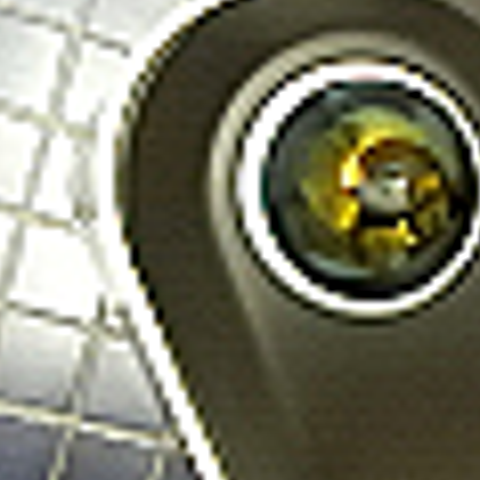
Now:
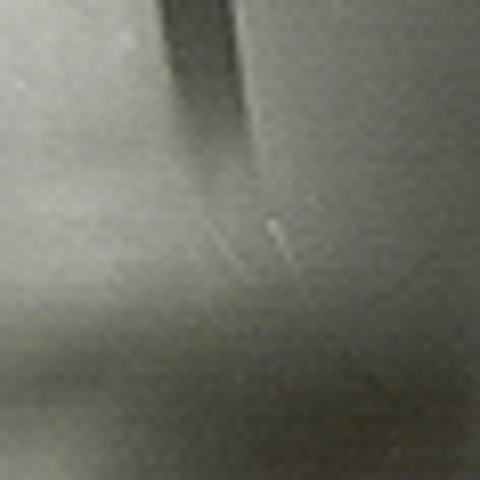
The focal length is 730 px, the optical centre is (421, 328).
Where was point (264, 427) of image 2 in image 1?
out of view
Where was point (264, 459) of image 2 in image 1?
out of view
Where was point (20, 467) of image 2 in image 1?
out of view
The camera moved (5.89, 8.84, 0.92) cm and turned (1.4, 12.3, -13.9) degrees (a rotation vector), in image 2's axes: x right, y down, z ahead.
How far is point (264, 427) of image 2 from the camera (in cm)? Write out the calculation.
In image 1: out of view, so can't triangulate
Estimated depth ~ 17.6 cm
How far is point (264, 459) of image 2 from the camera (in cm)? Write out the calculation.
In image 1: out of view, so can't triangulate
Estimated depth ~ 17.6 cm
